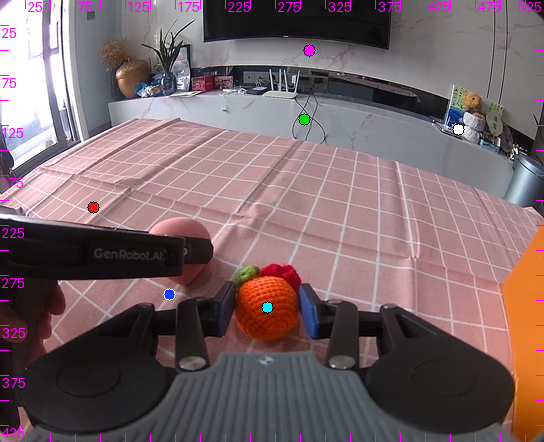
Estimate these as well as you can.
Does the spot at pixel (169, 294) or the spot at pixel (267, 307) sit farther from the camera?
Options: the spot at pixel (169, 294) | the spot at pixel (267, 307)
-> the spot at pixel (169, 294)
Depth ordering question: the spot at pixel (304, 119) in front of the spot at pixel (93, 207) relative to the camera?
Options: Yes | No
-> No
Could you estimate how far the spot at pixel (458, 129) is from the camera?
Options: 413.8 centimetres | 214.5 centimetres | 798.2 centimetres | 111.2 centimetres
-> 111.2 centimetres
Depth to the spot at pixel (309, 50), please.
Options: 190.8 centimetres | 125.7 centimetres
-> 125.7 centimetres
